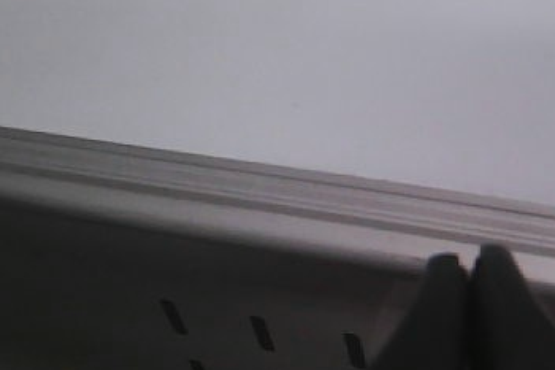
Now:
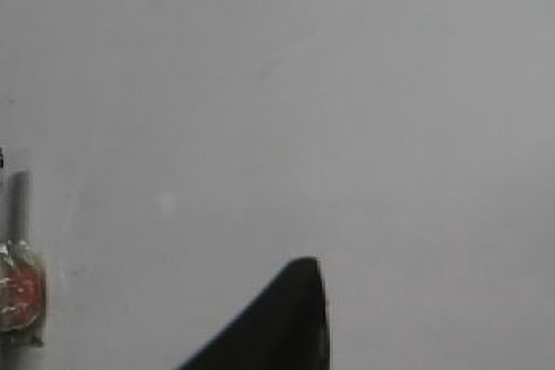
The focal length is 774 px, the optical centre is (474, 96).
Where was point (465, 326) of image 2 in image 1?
out of view
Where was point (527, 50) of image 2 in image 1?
out of view
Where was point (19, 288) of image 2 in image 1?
out of view
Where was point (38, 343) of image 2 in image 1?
out of view
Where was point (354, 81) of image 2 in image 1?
out of view
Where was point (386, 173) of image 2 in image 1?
out of view
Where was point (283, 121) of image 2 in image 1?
out of view
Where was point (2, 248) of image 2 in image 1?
out of view
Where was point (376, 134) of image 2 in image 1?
out of view
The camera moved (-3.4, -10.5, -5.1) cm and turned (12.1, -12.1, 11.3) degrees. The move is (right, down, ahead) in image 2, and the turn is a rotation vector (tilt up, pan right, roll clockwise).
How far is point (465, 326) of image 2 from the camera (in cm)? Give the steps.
Match in image 1: out of view, so can't triangulate
Depth by eye ≈ 29.4 cm
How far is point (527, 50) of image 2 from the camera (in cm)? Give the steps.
Match in image 1: out of view, so can't triangulate
Depth by eye ≈ 30.5 cm
